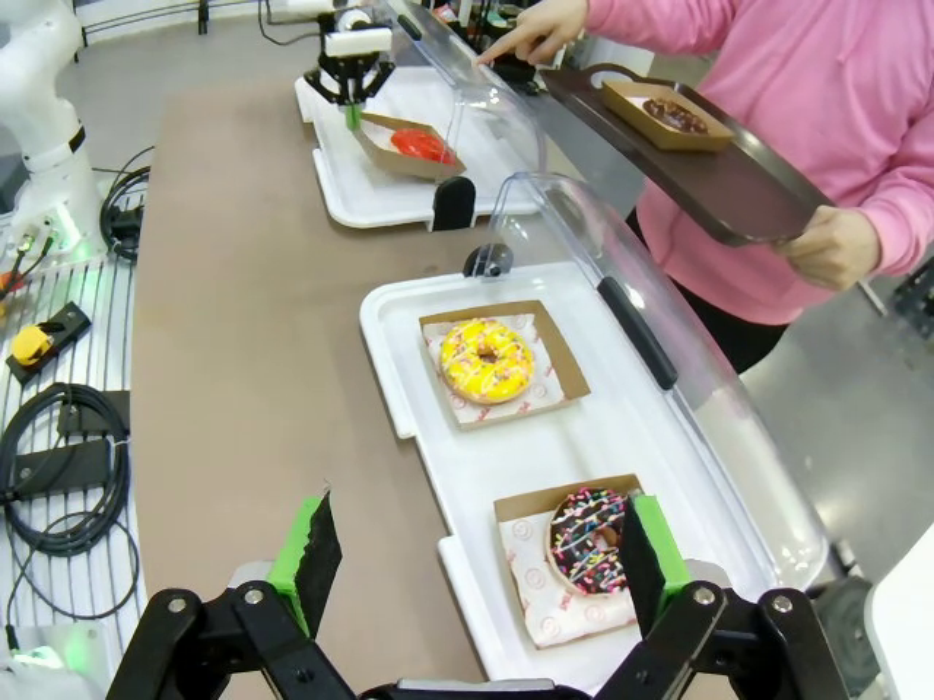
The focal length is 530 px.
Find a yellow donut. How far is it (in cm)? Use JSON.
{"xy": [488, 365], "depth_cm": 51.0}
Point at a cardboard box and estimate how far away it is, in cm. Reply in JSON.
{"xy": [384, 156], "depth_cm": 66.7}
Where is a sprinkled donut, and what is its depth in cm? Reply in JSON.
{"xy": [585, 531], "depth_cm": 41.5}
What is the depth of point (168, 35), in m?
2.84
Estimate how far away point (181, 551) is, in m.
0.38
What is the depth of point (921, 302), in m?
2.42
